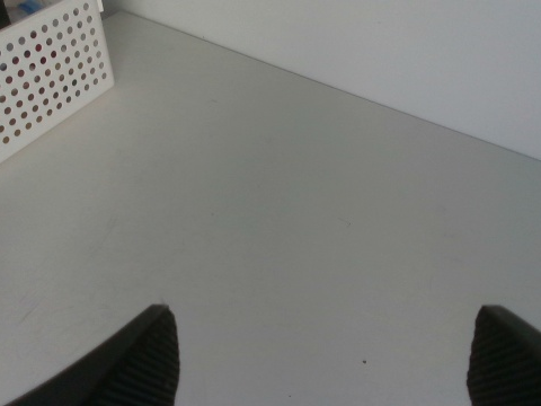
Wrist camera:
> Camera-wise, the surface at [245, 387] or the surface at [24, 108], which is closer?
surface at [245, 387]
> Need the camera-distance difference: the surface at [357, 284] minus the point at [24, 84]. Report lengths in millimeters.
-117
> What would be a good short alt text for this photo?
Mostly empty grey tabletop seen past gripper tips
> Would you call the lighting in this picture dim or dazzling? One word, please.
Dim
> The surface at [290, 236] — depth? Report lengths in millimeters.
539
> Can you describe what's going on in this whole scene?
A plain grey surface fills most of the view and meets a pale wall along the back. Part of a white perforated basket with some items inside sits in the upper left corner. Two dark gripper tips poke in from the bottom, with nothing held between them.
